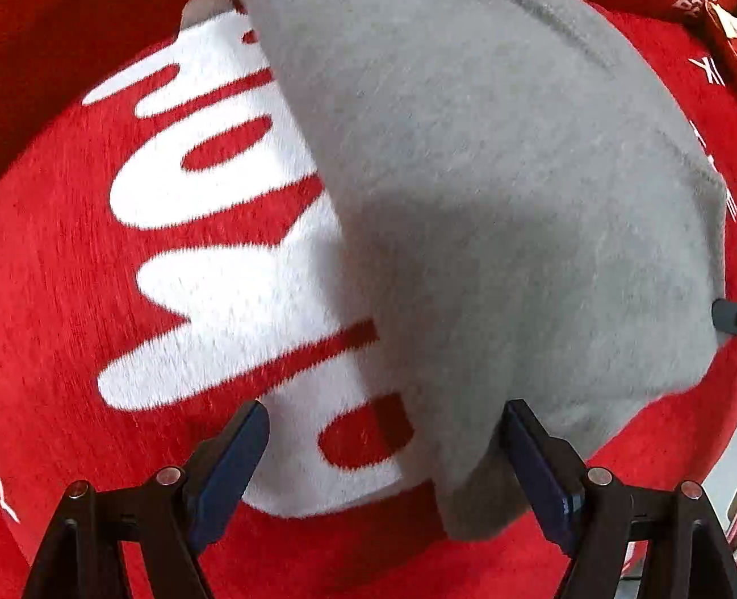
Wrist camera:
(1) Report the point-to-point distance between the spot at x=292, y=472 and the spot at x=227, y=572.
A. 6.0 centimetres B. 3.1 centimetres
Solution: A.
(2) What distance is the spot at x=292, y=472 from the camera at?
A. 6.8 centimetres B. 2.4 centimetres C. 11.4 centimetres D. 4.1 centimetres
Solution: C.
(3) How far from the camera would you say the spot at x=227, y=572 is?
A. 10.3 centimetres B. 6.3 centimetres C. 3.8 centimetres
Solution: A.
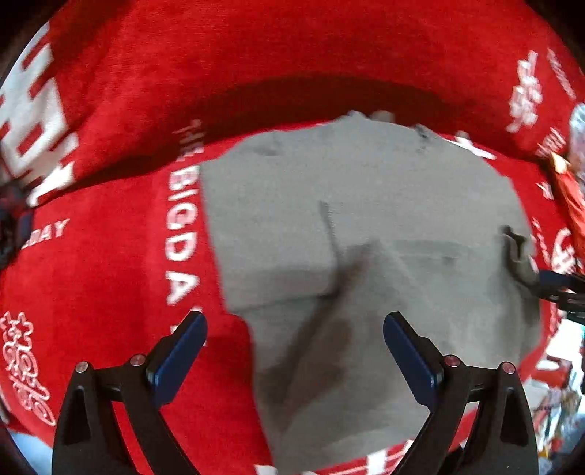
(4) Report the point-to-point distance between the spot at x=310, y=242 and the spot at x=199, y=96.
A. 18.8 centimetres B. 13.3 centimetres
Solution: A.
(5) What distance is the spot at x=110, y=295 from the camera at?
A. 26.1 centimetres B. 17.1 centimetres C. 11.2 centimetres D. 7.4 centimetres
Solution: B.
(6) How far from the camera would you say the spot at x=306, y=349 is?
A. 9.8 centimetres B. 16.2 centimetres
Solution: B.
